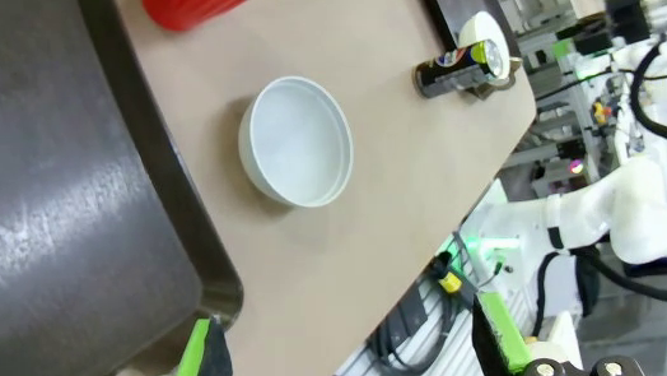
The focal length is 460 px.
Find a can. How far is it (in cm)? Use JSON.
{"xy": [471, 65], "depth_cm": 54.4}
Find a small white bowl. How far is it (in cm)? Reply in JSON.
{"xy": [295, 148], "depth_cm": 42.7}
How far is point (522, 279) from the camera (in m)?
0.942
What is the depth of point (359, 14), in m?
0.578
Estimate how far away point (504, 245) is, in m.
0.947
